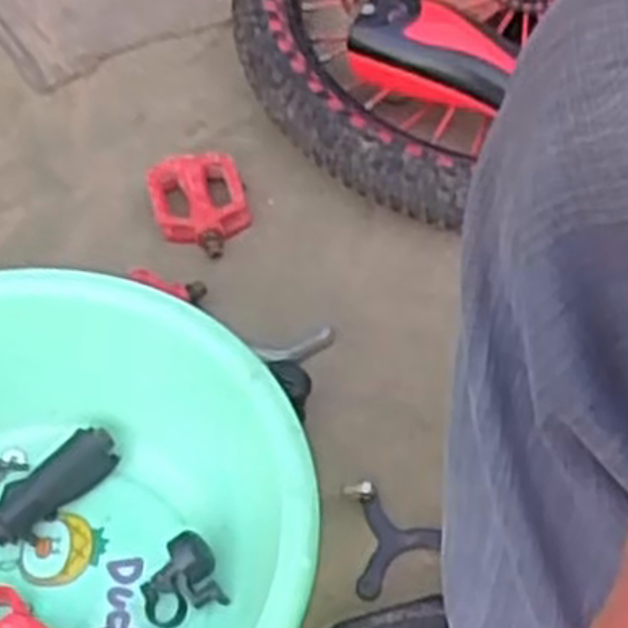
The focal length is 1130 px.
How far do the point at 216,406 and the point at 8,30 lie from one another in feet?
1.72

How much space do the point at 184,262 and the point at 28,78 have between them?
266 millimetres

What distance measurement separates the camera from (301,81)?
3.014 ft

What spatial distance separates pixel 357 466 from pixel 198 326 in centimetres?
16.0

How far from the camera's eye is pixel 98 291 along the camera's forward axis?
715 mm

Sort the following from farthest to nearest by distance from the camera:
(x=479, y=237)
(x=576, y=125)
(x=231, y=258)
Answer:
(x=231, y=258), (x=479, y=237), (x=576, y=125)

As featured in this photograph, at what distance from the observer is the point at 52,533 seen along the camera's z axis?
0.75 metres

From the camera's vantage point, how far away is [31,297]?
715mm

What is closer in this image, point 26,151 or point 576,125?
point 576,125

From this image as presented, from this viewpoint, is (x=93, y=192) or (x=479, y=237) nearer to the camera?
(x=479, y=237)

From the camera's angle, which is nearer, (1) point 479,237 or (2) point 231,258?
(1) point 479,237

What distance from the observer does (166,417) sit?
75.5cm

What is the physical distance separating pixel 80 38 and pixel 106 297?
0.43m

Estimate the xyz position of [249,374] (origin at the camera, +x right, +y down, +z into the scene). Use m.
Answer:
(-0.038, 0.036, 0.673)

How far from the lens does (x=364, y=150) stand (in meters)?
0.90

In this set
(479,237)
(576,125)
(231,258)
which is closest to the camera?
(576,125)

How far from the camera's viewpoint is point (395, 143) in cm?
90.0

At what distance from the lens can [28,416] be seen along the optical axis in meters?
0.77

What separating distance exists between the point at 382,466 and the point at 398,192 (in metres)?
0.23

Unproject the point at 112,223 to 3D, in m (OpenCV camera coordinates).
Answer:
(-0.160, -0.070, 0.921)

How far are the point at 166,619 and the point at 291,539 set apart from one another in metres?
0.14

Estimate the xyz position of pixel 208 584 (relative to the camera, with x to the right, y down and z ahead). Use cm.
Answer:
(-6.8, 17.3, 71.1)

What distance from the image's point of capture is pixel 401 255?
933 mm
